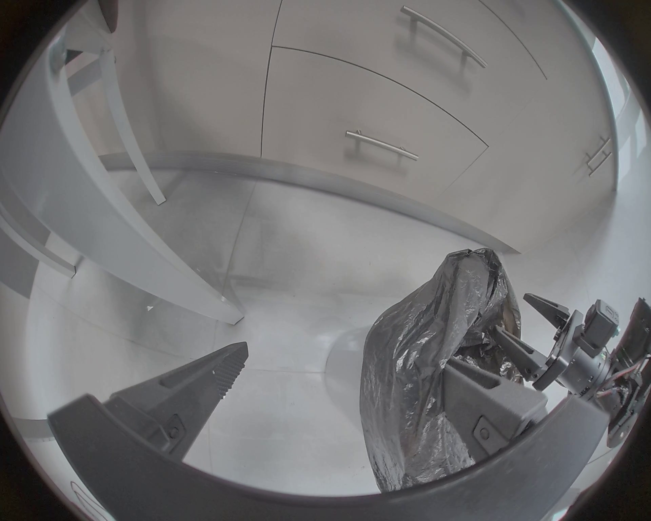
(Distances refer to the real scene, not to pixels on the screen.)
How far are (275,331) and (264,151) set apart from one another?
37.2cm

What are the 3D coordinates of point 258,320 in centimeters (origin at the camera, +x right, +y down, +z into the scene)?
(-12.8, 11.2, 31.4)

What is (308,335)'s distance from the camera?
12.90 inches

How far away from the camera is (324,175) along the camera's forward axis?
0.458 meters

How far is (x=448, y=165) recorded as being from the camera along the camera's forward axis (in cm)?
32.3

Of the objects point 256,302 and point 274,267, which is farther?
point 274,267

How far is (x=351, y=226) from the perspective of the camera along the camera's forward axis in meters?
0.480

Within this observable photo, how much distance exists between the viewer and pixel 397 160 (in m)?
0.337

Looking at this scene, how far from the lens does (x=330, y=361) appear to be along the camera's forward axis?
0.317 metres

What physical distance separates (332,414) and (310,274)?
0.959 feet

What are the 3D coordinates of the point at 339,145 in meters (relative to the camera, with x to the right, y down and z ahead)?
(0.029, -0.235, 0.317)

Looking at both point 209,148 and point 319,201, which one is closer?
point 209,148

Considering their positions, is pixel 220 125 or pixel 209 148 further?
pixel 209 148

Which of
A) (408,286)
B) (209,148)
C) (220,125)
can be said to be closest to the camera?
(220,125)

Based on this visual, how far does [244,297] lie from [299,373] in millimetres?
180

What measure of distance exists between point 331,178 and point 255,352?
18.16 inches

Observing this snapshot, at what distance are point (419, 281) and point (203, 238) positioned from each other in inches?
22.56

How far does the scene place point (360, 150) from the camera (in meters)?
0.324

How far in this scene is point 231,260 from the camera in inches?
13.67

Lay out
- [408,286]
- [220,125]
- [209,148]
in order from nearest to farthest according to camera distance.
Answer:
[220,125], [209,148], [408,286]

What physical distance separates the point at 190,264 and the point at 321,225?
0.324 m

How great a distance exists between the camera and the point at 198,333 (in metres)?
0.268

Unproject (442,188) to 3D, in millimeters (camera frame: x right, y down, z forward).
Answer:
(308, -190, 389)
